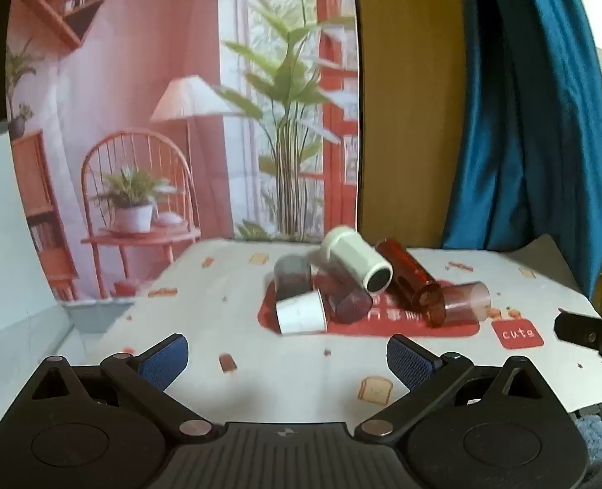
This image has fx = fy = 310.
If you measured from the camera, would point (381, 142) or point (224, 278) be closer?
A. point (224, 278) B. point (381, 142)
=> A. point (224, 278)
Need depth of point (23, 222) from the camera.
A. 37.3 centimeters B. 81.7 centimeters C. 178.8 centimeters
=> B. 81.7 centimeters
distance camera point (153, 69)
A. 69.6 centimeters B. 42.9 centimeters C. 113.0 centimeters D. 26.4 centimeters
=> A. 69.6 centimeters
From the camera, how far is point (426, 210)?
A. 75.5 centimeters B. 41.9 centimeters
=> A. 75.5 centimeters
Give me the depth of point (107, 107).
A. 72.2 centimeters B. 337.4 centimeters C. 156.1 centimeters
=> A. 72.2 centimeters
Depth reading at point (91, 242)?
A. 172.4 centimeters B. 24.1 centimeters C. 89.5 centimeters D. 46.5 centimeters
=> C. 89.5 centimeters
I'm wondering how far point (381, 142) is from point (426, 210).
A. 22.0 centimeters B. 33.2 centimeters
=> A. 22.0 centimeters
